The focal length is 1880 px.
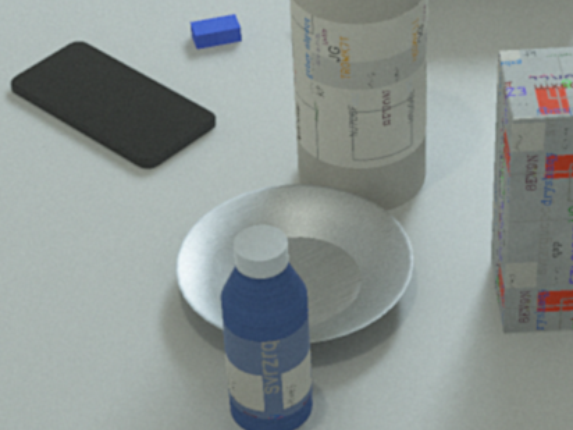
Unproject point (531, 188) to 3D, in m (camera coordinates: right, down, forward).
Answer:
(0.143, -0.015, 1.091)

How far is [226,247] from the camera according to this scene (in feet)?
4.020

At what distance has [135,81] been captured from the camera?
136.9 centimetres

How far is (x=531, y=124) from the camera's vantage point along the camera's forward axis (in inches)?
41.75

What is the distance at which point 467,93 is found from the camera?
1355 mm

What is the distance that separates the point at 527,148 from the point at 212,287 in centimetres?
23.8

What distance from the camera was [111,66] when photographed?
1385 mm

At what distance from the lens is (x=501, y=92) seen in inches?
43.48

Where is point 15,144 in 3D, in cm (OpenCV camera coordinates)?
(-19.1, -5.0, 133.2)

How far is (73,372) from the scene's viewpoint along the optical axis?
115.9cm

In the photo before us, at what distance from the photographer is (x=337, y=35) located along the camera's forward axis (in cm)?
116.6

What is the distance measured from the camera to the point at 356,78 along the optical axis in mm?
1185

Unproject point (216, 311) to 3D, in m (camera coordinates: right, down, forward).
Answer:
(-0.044, 0.059, 1.172)
